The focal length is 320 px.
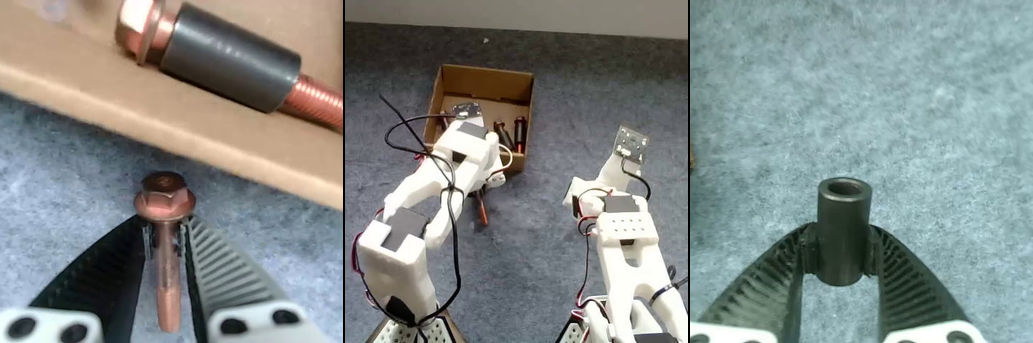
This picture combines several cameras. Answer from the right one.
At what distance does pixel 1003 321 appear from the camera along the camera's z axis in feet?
0.48

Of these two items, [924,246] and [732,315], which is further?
[924,246]

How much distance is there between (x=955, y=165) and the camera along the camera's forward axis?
5.88 inches

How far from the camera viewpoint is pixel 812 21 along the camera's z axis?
0.16 m

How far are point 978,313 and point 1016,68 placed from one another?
0.368 feet

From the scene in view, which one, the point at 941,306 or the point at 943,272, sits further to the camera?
the point at 943,272

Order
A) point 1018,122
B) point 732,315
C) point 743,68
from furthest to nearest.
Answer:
point 743,68 → point 1018,122 → point 732,315

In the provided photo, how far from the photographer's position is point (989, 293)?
0.483ft

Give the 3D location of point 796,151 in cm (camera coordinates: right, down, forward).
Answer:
(-3.3, -1.0, 16.5)

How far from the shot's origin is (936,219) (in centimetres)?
15.1

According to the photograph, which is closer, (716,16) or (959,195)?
(959,195)

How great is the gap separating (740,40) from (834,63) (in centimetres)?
5.3

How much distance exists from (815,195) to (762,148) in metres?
0.04

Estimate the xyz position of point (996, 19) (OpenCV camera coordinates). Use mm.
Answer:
(61, -69, 146)

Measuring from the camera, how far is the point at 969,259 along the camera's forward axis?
5.85 inches

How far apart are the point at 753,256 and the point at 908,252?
0.318 feet

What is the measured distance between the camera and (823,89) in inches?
6.37

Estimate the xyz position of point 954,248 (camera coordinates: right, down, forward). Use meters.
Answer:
(0.043, 0.036, 0.149)

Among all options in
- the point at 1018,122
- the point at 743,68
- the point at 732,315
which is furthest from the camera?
the point at 743,68

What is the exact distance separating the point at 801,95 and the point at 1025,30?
0.11 metres

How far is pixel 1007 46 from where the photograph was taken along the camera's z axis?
14.6cm

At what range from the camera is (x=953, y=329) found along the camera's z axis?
0.243 ft

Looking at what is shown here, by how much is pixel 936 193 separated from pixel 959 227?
0.74 inches
